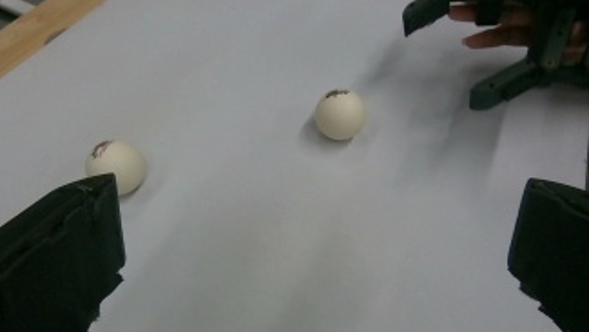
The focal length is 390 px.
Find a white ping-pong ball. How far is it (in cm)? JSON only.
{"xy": [115, 158], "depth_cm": 27.0}
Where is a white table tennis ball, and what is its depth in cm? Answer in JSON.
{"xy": [339, 117], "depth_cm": 29.8}
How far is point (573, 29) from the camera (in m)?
0.258
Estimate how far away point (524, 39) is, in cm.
33.2
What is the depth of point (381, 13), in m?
0.429
